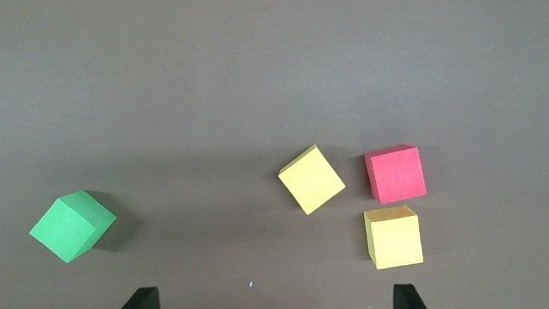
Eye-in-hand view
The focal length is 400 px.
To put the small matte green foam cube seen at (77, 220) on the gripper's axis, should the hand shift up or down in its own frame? down
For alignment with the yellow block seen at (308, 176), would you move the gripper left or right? right
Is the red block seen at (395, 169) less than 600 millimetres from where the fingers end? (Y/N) Y
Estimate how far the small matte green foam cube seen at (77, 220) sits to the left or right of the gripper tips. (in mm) left 271
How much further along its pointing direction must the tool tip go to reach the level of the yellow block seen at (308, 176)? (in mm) 326
